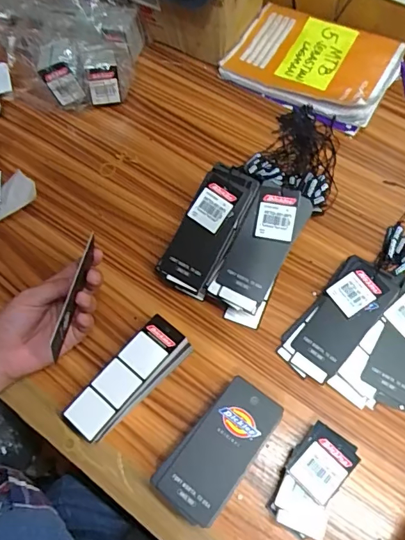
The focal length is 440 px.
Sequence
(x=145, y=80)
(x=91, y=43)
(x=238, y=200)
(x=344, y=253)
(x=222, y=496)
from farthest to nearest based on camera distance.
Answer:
1. (x=145, y=80)
2. (x=91, y=43)
3. (x=344, y=253)
4. (x=238, y=200)
5. (x=222, y=496)

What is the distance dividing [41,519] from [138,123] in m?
0.45

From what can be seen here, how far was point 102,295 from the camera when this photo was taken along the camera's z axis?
1.505 feet

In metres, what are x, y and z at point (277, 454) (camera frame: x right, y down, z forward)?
(0.066, 0.162, 0.384)

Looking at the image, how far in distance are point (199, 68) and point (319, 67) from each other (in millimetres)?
159

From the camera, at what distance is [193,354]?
427 millimetres

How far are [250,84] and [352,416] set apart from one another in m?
0.42

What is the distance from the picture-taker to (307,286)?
1.483 ft

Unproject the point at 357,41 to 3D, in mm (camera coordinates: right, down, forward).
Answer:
(206, -302, 584)

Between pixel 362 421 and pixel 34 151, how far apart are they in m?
0.48

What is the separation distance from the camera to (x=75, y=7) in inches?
22.09

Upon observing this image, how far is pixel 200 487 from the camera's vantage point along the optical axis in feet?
1.11

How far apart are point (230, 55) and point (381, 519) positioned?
21.89 inches

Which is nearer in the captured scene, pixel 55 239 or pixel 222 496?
pixel 222 496

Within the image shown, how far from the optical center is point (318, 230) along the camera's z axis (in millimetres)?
483

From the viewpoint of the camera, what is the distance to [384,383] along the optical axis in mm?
397

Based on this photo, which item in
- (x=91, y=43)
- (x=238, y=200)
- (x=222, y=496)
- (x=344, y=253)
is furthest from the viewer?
(x=91, y=43)

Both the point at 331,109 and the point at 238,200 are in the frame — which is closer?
the point at 238,200

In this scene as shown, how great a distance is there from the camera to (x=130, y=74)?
0.57 meters

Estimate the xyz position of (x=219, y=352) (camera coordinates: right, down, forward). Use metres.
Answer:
(0.017, 0.081, 0.428)

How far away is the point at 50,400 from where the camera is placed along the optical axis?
0.42 meters

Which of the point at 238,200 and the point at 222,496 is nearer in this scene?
the point at 222,496

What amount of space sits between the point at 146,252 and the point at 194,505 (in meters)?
0.25
